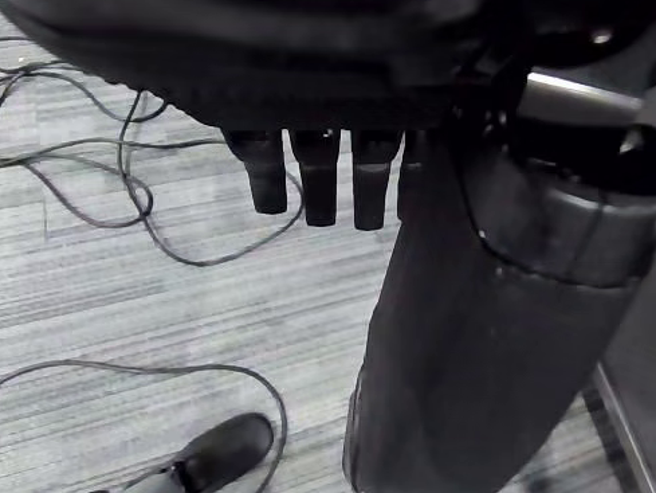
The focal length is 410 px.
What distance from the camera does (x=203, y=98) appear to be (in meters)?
0.07

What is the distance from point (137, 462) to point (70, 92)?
63.6 centimetres

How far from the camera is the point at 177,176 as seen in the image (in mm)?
742

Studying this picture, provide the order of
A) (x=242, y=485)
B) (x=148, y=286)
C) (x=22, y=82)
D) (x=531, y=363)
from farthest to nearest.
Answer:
(x=22, y=82)
(x=148, y=286)
(x=242, y=485)
(x=531, y=363)

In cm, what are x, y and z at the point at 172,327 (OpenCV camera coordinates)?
(-23.0, 12.1, 64.8)

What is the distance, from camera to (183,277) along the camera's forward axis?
67.7 centimetres

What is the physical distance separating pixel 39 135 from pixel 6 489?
0.54 meters

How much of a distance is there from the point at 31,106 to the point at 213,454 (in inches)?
26.21

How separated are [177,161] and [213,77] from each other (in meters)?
0.74

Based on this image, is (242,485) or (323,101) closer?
(323,101)

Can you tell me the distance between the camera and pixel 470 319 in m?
0.06

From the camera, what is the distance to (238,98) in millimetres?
68

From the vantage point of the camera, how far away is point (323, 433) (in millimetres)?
598

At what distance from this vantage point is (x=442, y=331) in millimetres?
63

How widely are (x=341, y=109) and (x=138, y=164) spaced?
2.484 feet

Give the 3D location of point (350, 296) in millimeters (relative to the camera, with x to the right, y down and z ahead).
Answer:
(39, 81, 672)

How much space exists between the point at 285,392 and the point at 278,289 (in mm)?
159

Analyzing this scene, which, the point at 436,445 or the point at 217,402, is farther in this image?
the point at 217,402

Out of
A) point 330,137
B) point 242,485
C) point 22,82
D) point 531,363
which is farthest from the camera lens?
point 22,82

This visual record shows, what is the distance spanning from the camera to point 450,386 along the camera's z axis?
0.07 metres

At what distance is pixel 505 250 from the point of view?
0.05m

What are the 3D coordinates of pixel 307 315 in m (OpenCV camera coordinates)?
(-0.030, 0.109, 0.660)

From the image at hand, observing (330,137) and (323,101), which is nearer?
(323,101)
